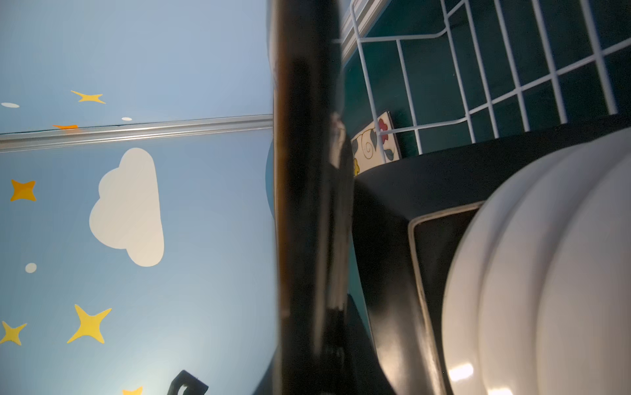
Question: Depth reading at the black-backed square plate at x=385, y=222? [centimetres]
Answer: 14.2

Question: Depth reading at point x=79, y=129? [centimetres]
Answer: 57.9

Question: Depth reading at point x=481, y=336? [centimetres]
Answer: 10.8

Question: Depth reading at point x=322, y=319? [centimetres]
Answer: 5.2

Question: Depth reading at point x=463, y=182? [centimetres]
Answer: 13.6

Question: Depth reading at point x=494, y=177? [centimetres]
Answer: 13.4

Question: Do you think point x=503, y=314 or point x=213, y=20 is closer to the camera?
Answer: point x=503, y=314

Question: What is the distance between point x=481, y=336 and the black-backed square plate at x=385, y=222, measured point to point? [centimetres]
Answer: 6.8

